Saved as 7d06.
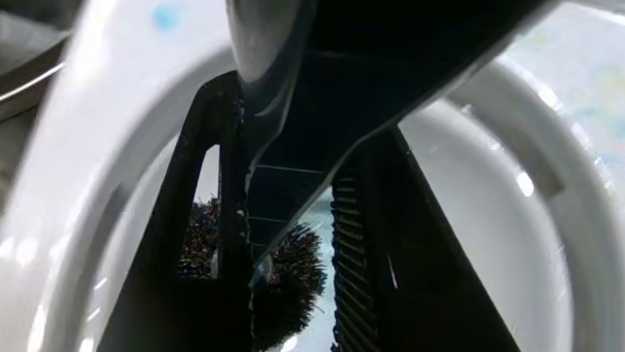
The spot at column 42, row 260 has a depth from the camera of 12 in.
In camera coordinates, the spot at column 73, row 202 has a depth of 13 in.
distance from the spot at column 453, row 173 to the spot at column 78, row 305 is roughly 11 in
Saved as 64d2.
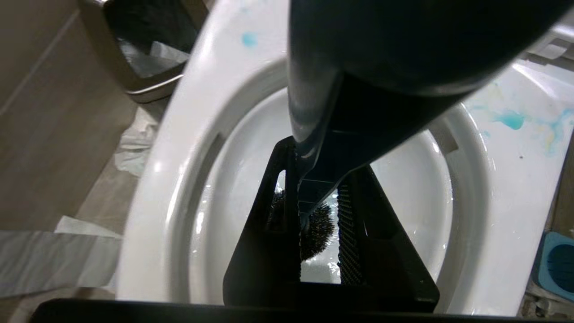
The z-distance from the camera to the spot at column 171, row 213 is 10 in.
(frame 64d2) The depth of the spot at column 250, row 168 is 15 in.
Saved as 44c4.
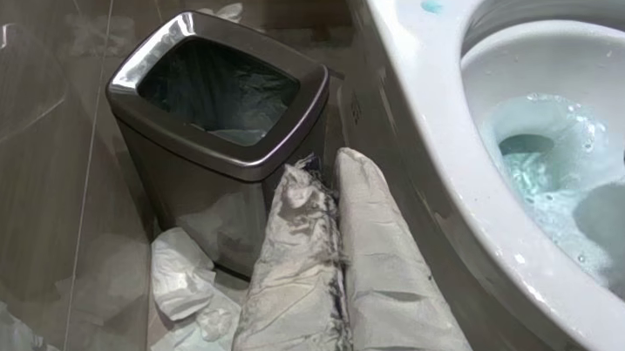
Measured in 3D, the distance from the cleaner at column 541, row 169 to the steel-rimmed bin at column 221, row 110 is 16 in.
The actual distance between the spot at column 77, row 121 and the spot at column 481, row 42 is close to 17 in.
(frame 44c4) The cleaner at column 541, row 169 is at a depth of 27 in.
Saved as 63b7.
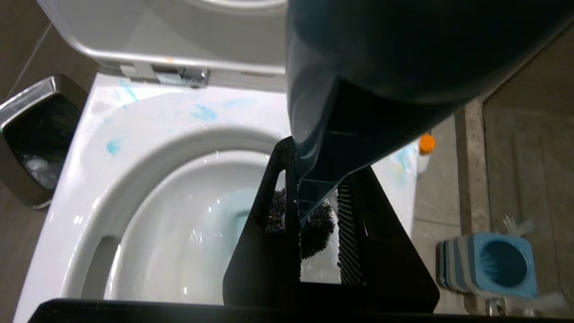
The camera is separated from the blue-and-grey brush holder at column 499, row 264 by 20 in.
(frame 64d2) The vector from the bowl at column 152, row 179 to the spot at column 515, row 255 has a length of 13 in.
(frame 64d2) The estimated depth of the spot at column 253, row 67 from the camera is 12 in.
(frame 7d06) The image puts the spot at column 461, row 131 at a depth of 17 in.
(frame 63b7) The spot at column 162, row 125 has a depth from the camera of 13 in.
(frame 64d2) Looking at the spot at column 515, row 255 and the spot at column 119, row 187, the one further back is the spot at column 119, row 187.
